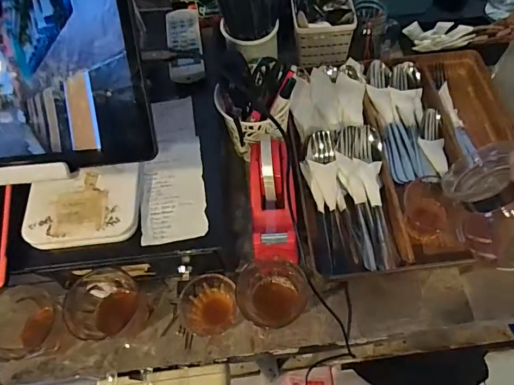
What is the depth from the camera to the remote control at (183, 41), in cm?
54.4
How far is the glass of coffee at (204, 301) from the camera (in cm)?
45.6
